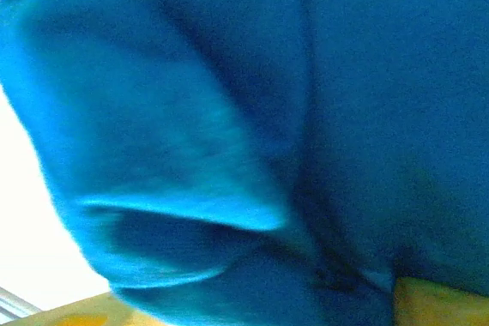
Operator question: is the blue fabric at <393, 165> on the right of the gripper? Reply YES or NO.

YES

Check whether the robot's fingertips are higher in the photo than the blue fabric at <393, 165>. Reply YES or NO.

NO

